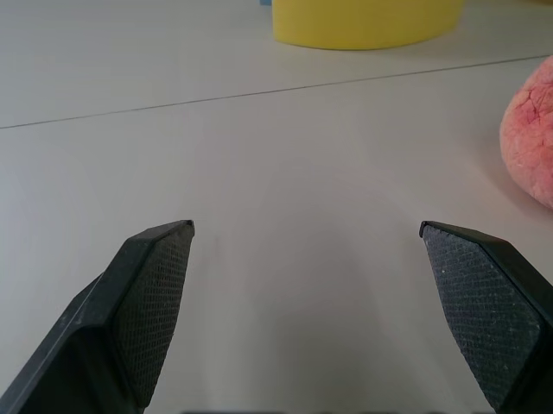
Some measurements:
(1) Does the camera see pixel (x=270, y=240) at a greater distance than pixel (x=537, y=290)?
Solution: Yes.
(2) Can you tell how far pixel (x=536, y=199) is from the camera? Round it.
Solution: About 5 inches.
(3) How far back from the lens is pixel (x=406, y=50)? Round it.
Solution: About 9 inches.
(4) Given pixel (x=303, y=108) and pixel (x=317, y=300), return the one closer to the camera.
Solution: Pixel (x=317, y=300).
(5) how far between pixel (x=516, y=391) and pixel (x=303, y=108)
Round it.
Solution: About 6 inches.
